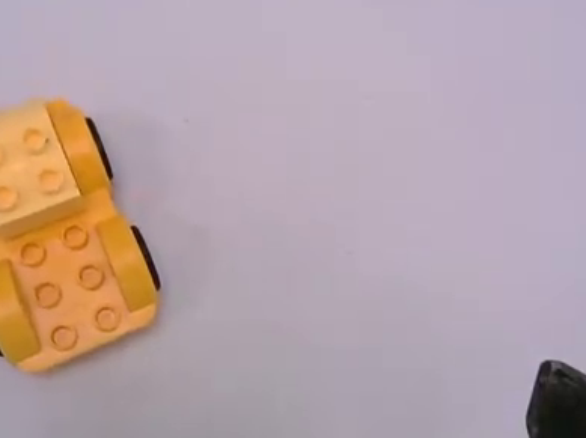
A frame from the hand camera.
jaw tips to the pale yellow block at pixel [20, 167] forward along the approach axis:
11 cm
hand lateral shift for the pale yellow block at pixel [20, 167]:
8 cm to the left
